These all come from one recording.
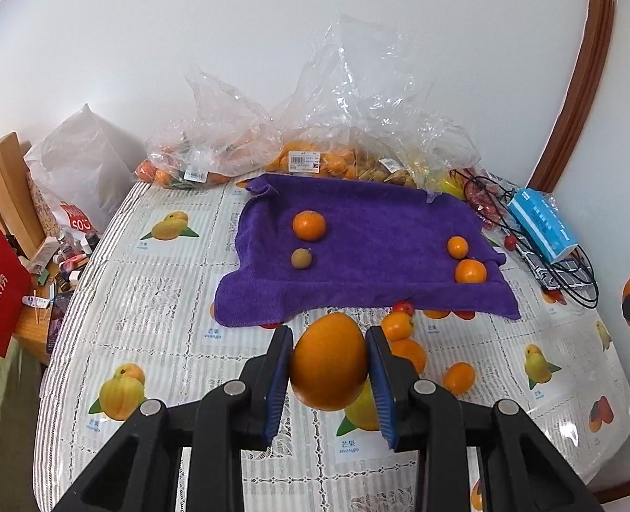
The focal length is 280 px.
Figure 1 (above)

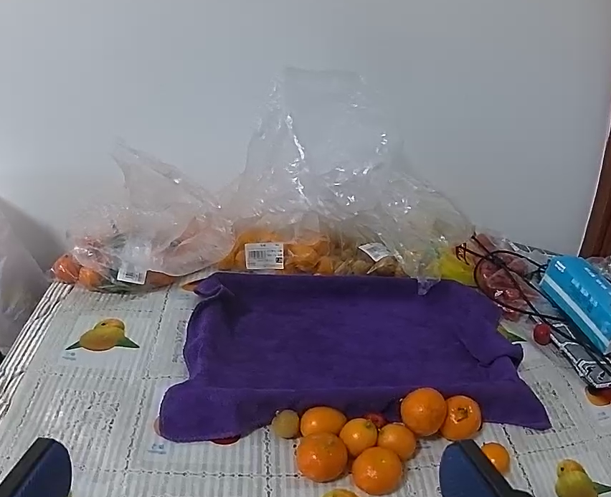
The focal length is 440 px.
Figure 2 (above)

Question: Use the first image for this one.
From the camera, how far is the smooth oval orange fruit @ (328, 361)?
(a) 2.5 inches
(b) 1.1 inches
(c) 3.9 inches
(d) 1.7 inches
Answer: c

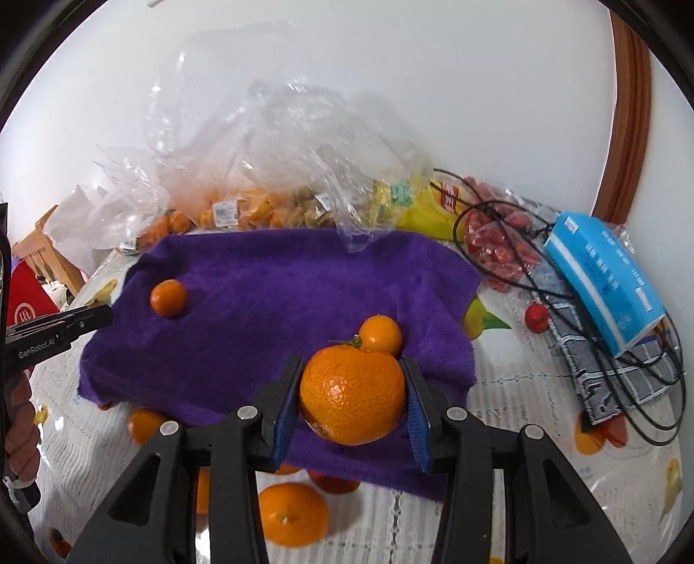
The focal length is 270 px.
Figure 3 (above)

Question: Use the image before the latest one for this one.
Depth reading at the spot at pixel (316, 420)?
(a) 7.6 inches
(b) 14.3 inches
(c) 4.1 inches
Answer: b

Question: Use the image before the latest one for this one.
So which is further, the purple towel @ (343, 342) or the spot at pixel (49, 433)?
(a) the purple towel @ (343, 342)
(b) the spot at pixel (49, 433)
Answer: a

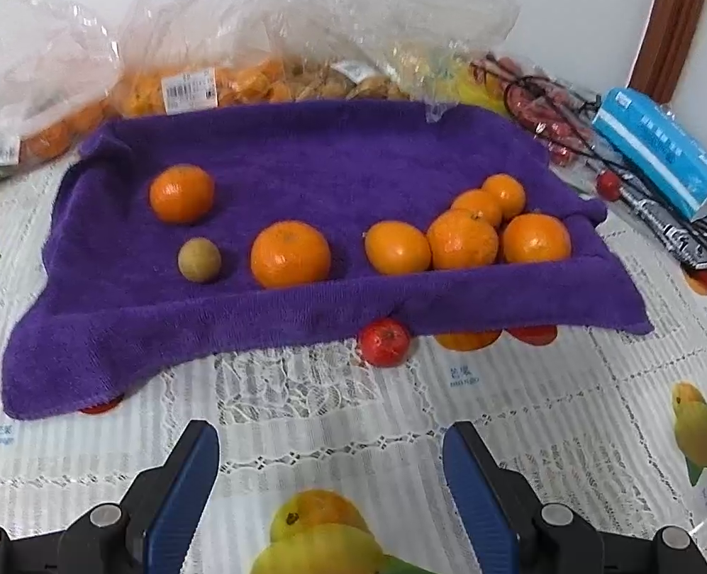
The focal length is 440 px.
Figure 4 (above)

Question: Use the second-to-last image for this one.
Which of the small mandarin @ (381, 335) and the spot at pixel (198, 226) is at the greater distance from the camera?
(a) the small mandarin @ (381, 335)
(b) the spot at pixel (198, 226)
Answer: b

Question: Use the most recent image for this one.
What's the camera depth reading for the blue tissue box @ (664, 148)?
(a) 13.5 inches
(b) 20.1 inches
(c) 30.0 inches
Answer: a

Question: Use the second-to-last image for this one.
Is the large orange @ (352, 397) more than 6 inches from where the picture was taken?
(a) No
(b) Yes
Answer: a

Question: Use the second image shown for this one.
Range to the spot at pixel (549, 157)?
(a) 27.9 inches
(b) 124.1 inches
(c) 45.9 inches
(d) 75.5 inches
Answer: a

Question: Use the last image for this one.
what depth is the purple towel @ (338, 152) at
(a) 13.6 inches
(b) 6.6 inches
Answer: a

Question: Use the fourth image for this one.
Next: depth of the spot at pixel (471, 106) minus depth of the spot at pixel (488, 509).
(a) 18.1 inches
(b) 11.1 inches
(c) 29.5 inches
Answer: b

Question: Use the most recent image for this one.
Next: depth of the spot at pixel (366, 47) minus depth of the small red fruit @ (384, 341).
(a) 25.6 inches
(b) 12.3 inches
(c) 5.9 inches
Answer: c

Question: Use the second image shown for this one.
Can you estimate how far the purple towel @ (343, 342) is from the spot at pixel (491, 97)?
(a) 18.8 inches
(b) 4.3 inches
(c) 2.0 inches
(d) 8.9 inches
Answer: a

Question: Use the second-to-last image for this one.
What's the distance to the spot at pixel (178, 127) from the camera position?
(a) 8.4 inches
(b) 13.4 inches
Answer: b

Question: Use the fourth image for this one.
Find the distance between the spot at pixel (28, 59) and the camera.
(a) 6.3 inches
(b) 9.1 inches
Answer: b

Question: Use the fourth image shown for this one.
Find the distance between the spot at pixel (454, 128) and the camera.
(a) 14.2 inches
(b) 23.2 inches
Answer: a

